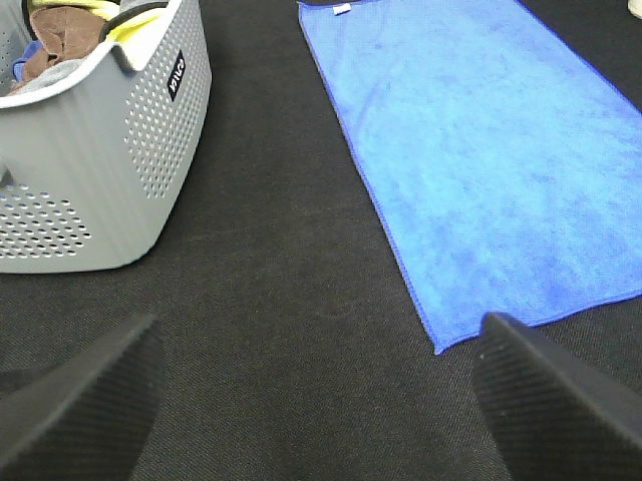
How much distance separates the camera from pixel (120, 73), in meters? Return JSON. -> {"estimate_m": 0.368}
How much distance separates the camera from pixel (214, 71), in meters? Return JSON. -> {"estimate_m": 0.647}
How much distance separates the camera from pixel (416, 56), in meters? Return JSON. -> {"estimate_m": 0.658}
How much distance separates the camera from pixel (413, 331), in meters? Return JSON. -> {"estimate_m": 0.395}
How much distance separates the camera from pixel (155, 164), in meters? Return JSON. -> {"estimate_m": 0.439}
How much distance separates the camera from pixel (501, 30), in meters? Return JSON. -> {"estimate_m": 0.694}
